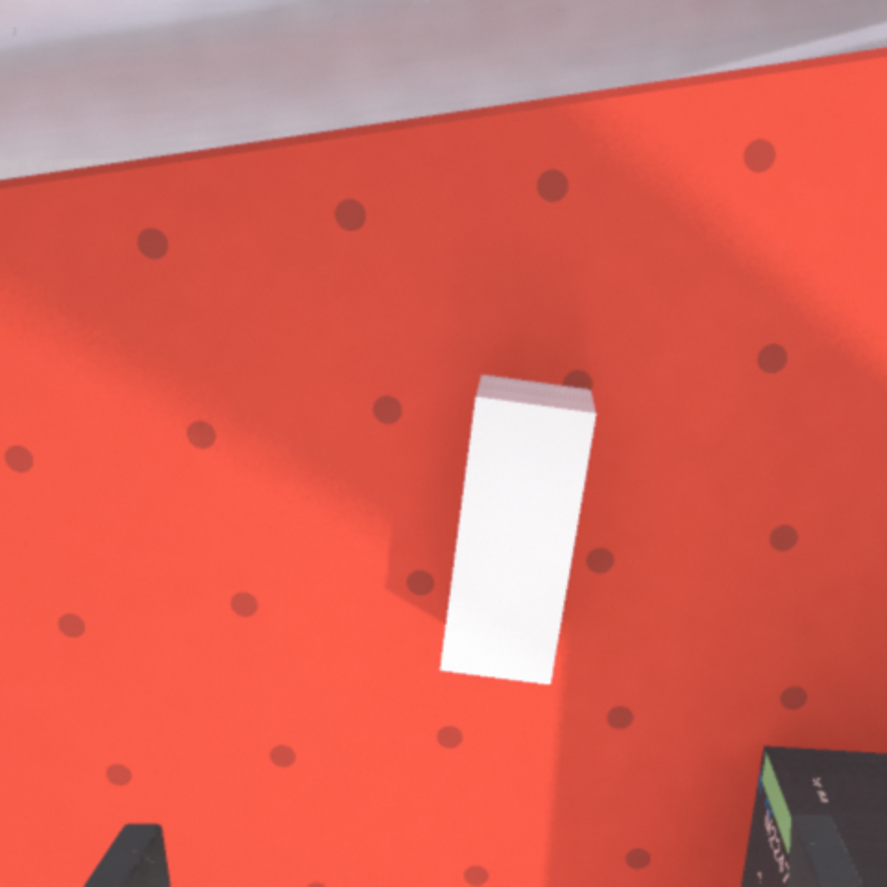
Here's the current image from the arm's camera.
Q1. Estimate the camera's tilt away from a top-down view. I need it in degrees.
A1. 18°

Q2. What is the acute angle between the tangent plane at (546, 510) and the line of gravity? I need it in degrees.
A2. 90°

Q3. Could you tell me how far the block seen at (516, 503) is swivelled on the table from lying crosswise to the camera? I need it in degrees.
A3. 83°

